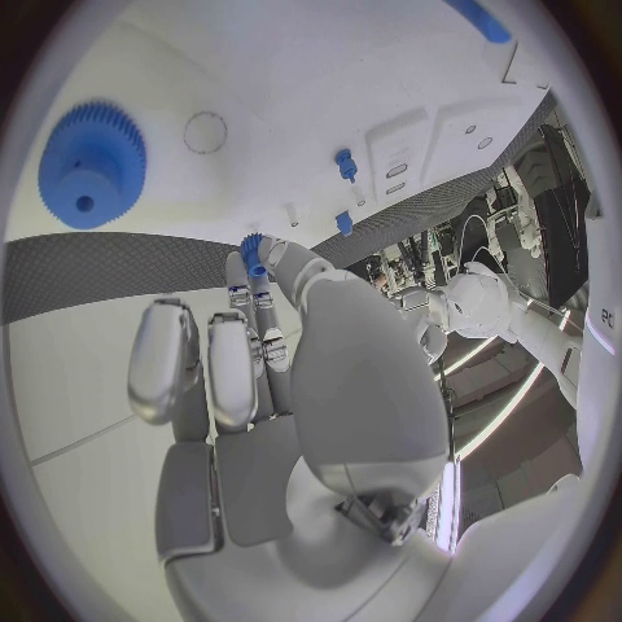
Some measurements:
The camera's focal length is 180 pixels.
distance camera to point [174, 223]: 115 mm.
viewer distance to point [249, 123]: 72 mm.
camera-to-point [397, 163] distance: 132 mm.
estimated 3D distance, point [217, 223] to point [185, 157]: 75 mm.
point [201, 276] distance to camera: 237 mm.
closest between point [185, 157] and point [331, 135]: Point [185, 157].
point [217, 223] z distance from camera: 144 mm.
